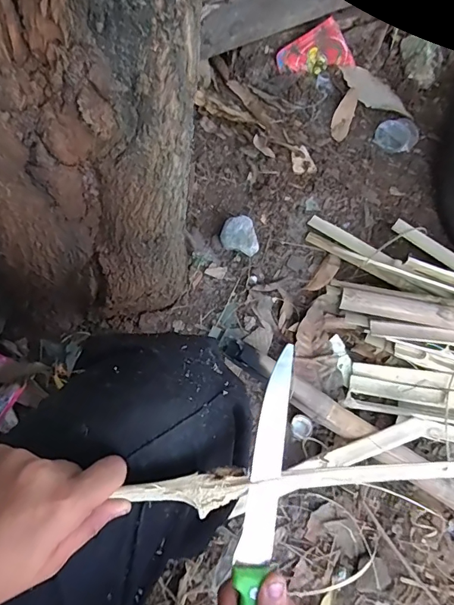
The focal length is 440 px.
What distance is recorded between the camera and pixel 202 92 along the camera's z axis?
997 mm

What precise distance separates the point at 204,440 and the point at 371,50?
109.6cm

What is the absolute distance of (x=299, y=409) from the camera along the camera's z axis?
2.480ft

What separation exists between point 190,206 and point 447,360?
572 mm

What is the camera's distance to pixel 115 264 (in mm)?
609

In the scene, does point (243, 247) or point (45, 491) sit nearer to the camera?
point (45, 491)

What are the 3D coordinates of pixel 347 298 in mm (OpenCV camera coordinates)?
(204, -7, 750)

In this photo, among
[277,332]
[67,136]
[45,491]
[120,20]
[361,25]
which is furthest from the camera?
[361,25]

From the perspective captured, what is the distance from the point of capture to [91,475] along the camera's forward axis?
27.0cm

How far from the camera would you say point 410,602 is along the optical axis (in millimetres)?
680

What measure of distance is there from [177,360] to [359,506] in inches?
22.16

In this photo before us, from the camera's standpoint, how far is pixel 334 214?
938 millimetres

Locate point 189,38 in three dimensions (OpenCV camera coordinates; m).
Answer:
(-0.034, -0.242, 0.402)

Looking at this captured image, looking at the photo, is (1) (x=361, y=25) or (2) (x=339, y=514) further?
(1) (x=361, y=25)

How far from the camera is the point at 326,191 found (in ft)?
3.118

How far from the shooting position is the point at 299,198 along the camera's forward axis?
93.4 centimetres

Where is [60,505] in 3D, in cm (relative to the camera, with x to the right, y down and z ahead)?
(-9.2, 11.3, 24.6)

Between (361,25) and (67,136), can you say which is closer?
(67,136)

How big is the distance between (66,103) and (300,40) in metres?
0.813

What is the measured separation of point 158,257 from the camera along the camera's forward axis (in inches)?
24.98

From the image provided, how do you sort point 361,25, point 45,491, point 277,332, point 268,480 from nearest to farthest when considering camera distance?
point 45,491
point 268,480
point 277,332
point 361,25

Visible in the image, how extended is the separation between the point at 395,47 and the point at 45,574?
3.954 ft

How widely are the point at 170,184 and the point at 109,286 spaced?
0.612ft
